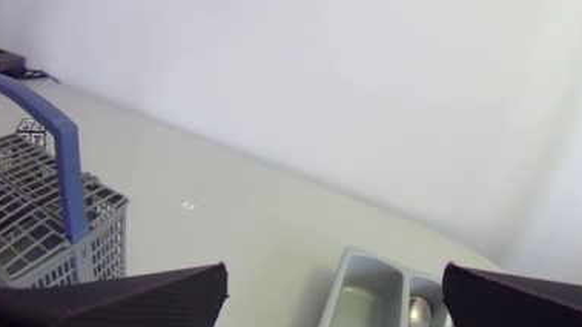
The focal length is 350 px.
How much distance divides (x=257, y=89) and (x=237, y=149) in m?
0.148

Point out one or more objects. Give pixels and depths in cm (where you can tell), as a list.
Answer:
- tray (357, 281): 44.2 cm
- basket (23, 209)

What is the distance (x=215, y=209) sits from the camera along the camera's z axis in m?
0.549

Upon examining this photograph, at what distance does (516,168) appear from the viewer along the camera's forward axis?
637mm

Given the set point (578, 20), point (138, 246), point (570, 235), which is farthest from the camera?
point (570, 235)

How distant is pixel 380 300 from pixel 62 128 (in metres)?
0.415

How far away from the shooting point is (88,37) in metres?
0.840

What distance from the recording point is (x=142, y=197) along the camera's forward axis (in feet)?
1.698

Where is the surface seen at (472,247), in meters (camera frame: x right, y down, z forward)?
(0.418, 0.195, 0.717)

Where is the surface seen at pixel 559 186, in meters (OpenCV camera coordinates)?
(0.598, 0.044, 0.614)

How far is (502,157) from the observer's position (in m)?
0.640

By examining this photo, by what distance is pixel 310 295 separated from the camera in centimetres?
42.4

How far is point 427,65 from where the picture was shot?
0.637 meters

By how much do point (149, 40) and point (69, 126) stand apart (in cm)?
67.8

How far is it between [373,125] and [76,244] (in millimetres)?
600

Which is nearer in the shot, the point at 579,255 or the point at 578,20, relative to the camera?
the point at 578,20

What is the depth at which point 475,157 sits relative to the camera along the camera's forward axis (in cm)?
66.0

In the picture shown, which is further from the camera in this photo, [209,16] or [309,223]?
[209,16]
